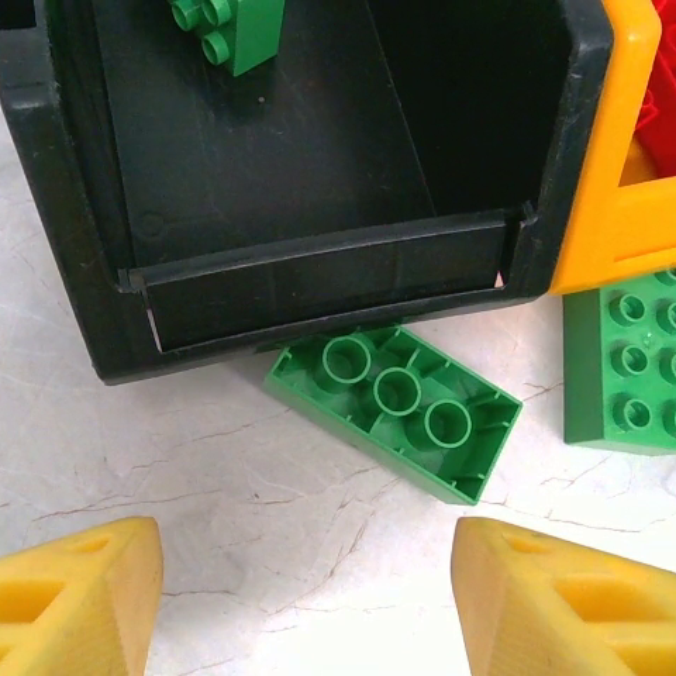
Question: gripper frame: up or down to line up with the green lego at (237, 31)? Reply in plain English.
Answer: In the tool frame, pointing straight at the green lego at (237, 31) requires the gripper to move up.

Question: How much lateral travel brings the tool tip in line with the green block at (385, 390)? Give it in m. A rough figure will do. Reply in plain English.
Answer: Taken left-right from the claw, the green block at (385, 390) is located 0.02 meters to the right.

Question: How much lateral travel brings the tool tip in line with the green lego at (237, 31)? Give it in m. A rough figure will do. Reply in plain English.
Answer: Taken left-right from the claw, the green lego at (237, 31) is located 0.02 meters to the left.

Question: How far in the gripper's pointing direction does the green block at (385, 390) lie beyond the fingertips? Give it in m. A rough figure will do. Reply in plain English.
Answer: Ignoring sideways offset, the green block at (385, 390) is ahead of the fingertips along the approach axis by 0.06 meters.

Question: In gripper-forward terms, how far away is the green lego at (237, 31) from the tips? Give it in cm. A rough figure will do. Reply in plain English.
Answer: Along the tool axis, the green lego at (237, 31) sits beyond the tool tip by 12 centimeters.

